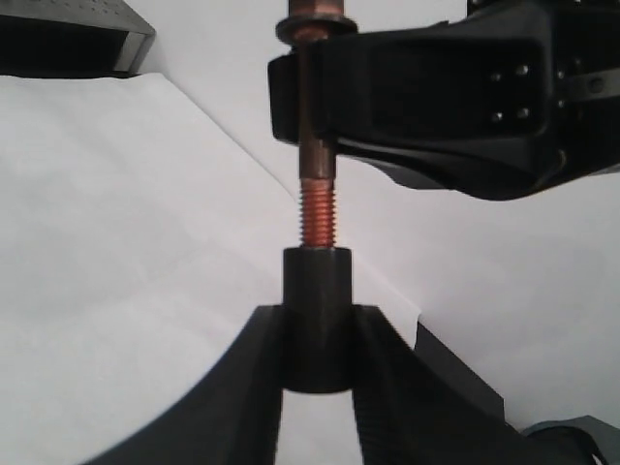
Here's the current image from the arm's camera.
what depth is pixel (605, 238) at
60.6 cm
Guess how far the copper bolt at (319, 207) is from the lens.
12.1 cm
how far between the black sleeve at (317, 292) and the copper bolt at (319, 207)
2.2 cm
